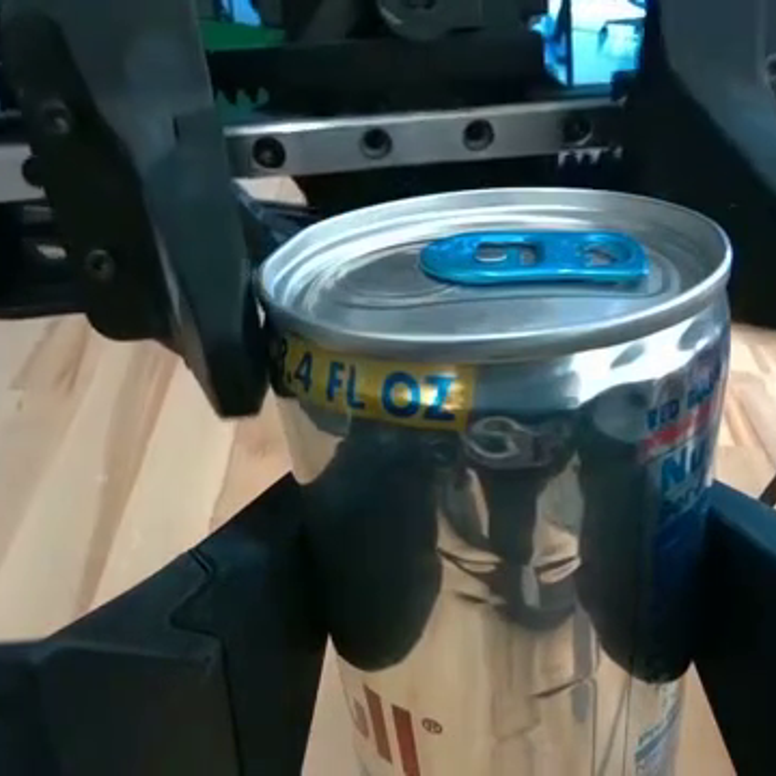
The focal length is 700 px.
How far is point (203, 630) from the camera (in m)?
0.06
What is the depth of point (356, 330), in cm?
6.2
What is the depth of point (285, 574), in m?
0.07
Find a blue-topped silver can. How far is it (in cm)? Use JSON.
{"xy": [501, 315], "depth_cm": 6.2}
